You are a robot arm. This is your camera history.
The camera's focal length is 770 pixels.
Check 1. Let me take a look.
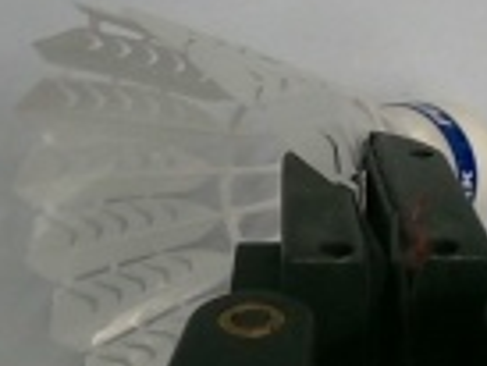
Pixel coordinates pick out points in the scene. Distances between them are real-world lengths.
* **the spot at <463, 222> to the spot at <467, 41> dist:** 0.08 m.
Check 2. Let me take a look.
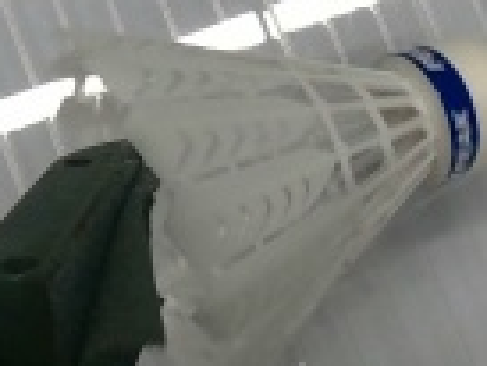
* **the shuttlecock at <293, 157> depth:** 0.11 m.
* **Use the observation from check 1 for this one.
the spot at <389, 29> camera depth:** 0.16 m.
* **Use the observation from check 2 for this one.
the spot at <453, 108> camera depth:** 0.13 m.
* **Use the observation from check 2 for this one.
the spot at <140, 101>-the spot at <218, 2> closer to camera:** The spot at <140, 101>.
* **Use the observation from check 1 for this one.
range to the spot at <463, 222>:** 0.09 m.
